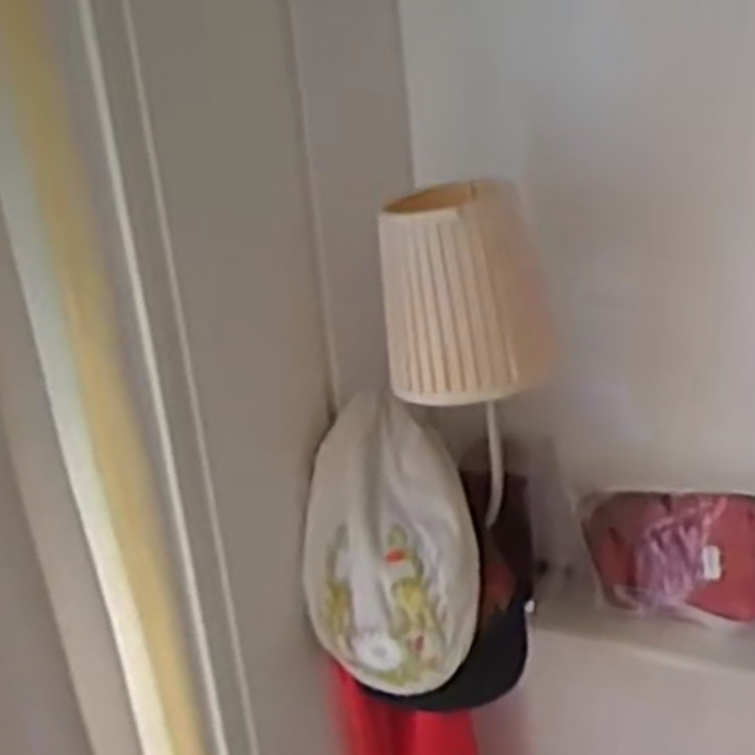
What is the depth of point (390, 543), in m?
0.94
